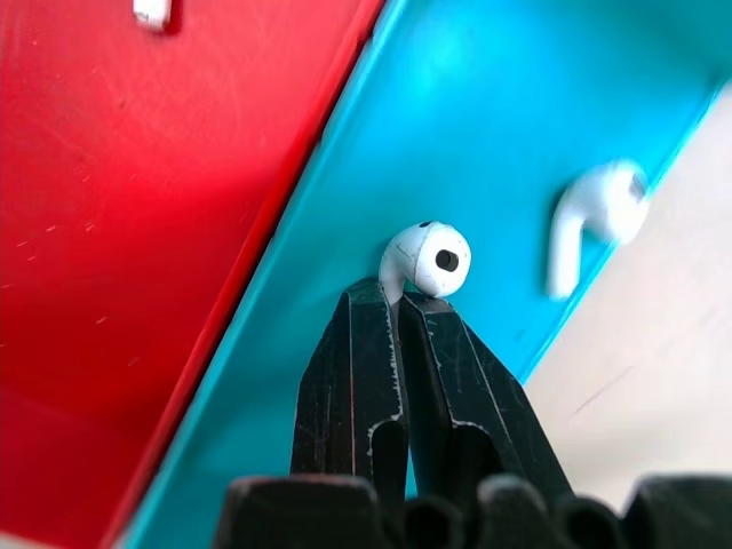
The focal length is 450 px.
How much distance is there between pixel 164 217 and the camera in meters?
0.103

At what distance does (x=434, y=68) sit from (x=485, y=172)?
0.026 metres

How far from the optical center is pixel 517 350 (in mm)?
120

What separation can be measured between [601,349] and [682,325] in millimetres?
23

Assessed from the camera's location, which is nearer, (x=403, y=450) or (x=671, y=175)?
(x=403, y=450)

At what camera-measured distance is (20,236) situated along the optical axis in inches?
4.03

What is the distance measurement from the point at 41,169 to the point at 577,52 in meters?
0.123

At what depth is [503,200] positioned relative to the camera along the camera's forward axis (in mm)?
108

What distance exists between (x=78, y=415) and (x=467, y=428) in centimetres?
9.8

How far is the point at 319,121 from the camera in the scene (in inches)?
3.79

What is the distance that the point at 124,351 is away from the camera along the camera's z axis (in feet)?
0.354

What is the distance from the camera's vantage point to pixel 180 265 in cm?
10.5

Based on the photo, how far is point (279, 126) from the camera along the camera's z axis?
3.86 inches

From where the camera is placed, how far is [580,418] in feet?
0.420

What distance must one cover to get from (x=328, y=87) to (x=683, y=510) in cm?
9.0

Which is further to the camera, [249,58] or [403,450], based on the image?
[249,58]

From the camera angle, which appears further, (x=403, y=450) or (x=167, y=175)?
(x=167, y=175)

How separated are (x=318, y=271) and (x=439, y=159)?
3.8 cm

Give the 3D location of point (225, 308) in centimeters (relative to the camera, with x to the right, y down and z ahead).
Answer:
(-3.0, 0.8, 10.2)

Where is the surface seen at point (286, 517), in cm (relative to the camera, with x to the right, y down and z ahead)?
(-0.8, 2.5, 4.7)

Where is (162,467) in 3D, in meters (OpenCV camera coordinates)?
(-0.043, 0.042, 0.098)
